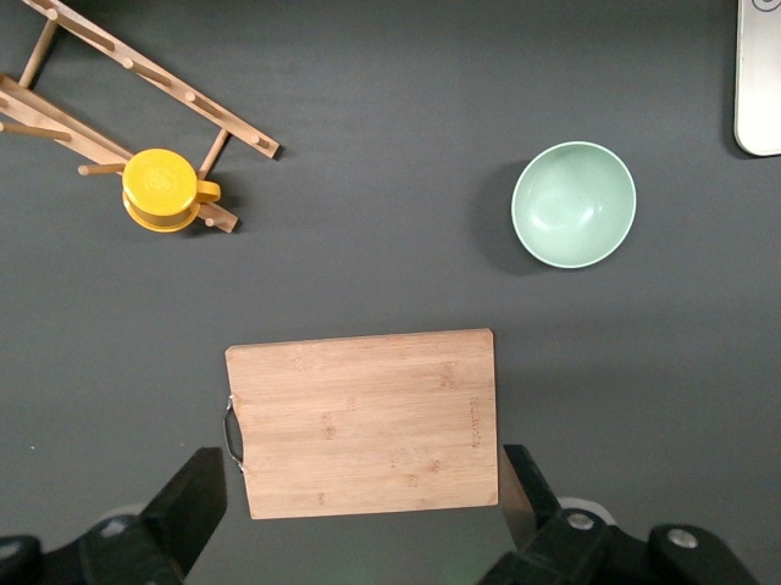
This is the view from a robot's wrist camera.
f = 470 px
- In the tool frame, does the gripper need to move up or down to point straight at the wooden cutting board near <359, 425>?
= down
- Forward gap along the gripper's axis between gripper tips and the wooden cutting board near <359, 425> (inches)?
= 16.8
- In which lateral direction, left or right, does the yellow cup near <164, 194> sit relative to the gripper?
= left
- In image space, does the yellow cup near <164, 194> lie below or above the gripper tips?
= above
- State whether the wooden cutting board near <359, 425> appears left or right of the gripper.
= left
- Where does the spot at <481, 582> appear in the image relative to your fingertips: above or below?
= below
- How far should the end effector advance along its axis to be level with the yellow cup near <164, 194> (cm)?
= 30.7
